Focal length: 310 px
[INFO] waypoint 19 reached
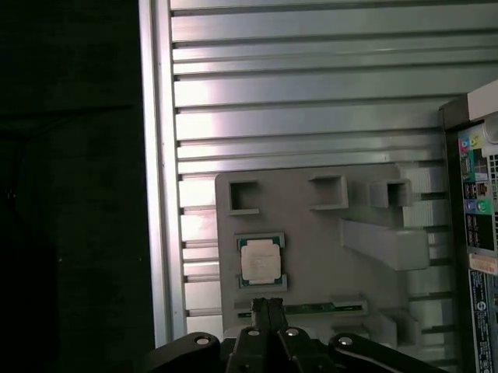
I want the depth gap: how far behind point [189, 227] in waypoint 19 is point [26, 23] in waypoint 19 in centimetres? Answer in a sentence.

The camera's distance to point [26, 23] in waypoint 19 is greater than its distance to point [189, 227] in waypoint 19 by 84.3cm.

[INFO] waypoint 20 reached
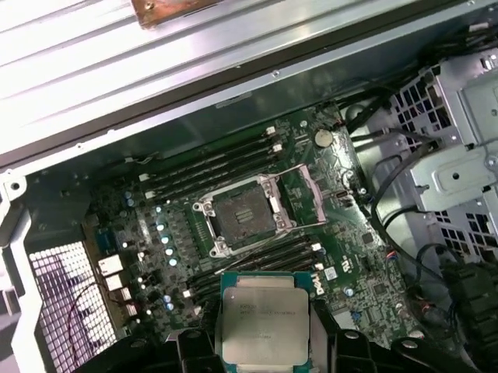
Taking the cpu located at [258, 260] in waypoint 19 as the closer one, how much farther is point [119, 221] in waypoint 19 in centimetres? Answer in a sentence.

Along the viewing axis, point [119, 221] in waypoint 19 lies beyond the cpu located at [258, 260] in waypoint 19 by 84.7cm.

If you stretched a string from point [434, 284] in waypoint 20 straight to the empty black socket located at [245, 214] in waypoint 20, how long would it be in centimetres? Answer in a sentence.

The empty black socket located at [245, 214] in waypoint 20 lies at a distance from point [434, 284] in waypoint 20 of about 22.3cm.

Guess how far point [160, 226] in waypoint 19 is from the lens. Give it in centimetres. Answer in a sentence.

Point [160, 226] in waypoint 19 has a depth from the camera of 36.1cm.

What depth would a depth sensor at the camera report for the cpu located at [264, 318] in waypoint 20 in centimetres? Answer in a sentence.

The z-distance from the camera to the cpu located at [264, 318] in waypoint 20 is 15.1cm.

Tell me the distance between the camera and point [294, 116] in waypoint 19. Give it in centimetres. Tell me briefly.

Point [294, 116] in waypoint 19 lies at roughly 36.8cm from the camera.

